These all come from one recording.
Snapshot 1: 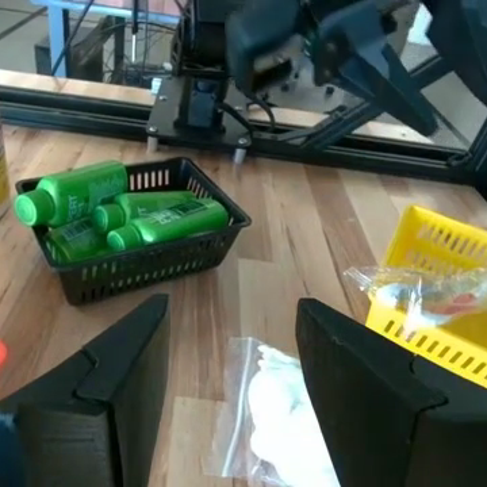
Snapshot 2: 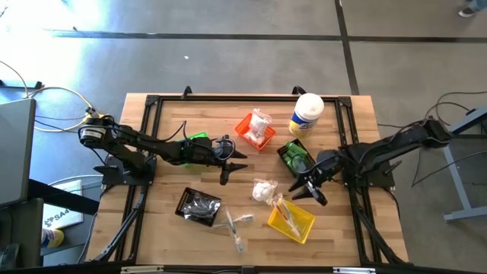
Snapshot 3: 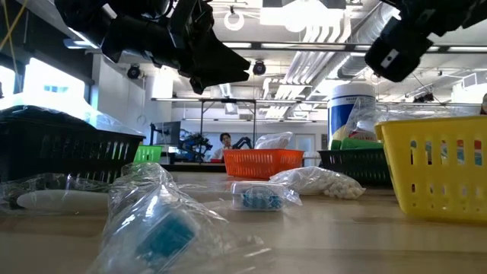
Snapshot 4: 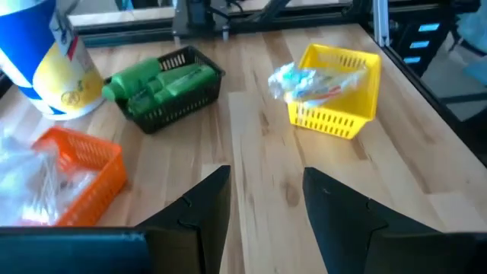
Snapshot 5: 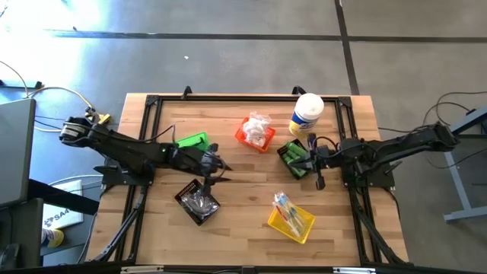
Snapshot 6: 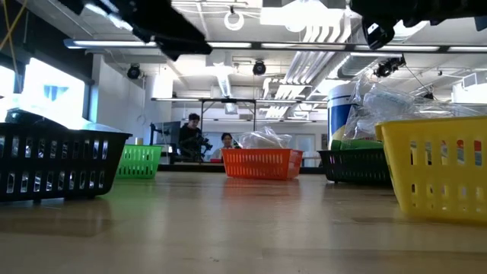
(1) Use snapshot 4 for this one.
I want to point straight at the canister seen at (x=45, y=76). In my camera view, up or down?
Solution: up
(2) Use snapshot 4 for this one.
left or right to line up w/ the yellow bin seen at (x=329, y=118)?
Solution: right
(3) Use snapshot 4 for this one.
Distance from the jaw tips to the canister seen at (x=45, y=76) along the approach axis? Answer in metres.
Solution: 0.247
